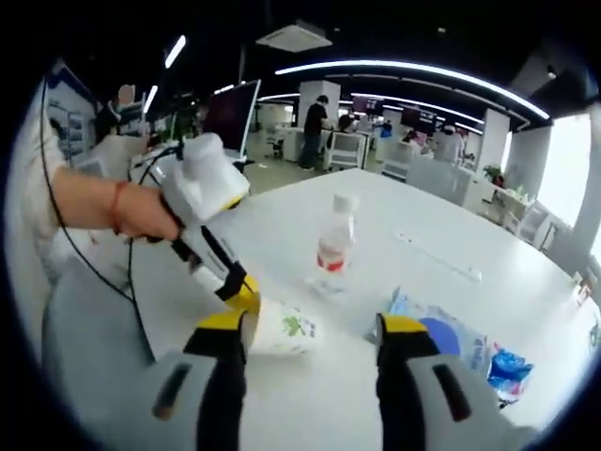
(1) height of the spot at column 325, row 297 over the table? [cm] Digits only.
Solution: 0.0
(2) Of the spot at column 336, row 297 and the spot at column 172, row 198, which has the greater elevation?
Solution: spot at column 172, row 198
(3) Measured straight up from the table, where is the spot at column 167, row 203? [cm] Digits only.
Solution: 20.2
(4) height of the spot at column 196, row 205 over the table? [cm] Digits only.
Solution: 20.1
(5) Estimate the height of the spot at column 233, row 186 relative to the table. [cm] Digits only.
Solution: 20.9
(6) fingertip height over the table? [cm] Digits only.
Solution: 15.6
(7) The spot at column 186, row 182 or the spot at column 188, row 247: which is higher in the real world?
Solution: spot at column 186, row 182
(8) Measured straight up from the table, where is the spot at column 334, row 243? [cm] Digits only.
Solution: 11.5
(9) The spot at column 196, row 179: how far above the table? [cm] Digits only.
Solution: 22.1
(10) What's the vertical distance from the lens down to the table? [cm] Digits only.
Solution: 26.9
